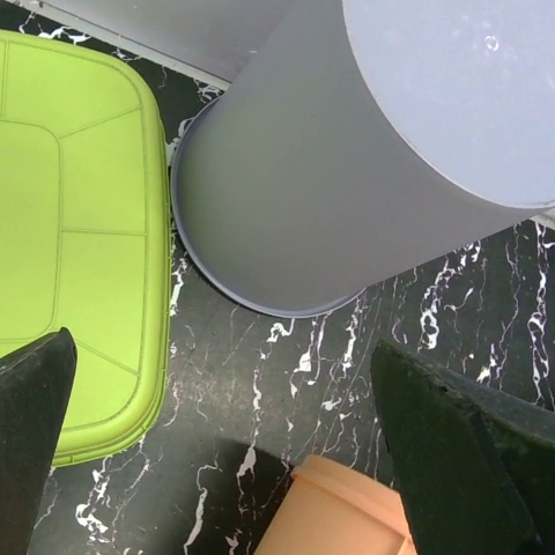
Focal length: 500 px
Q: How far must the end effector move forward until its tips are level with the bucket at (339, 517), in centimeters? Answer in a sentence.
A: To be level with the bucket at (339, 517), the gripper must still advance 0.7cm.
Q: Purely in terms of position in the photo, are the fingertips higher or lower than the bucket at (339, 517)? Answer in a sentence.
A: The fingertips are higher in the photo.
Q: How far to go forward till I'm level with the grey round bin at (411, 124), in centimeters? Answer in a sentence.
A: For the fingertips to be even with the grey round bin, the arm must advance 13.2cm.
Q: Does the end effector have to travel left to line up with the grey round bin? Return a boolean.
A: False
